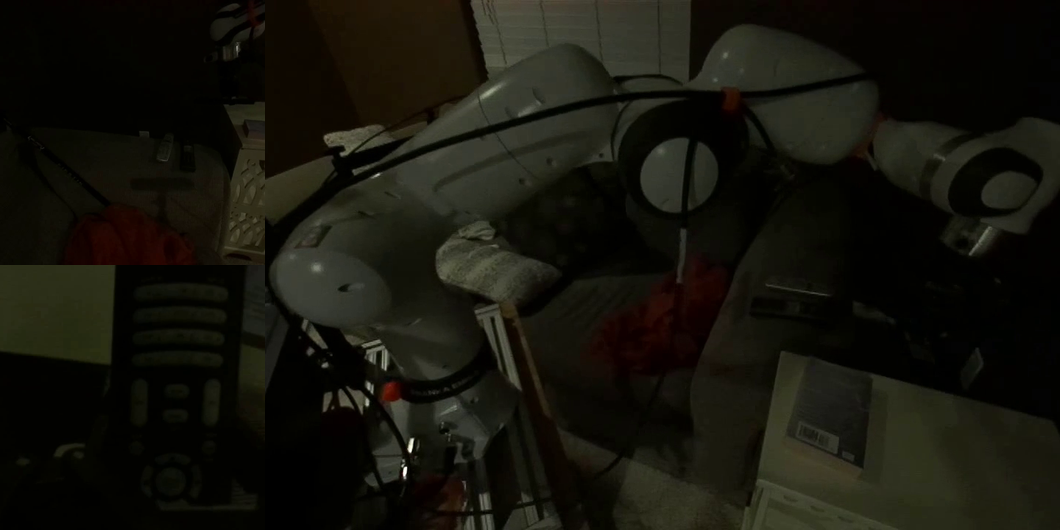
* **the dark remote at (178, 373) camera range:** 5.2 inches
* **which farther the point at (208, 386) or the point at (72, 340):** the point at (72, 340)
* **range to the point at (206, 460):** 5.5 inches
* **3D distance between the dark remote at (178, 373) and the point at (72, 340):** 4.1 inches
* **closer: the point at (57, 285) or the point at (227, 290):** the point at (227, 290)
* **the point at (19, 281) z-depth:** 7.8 inches
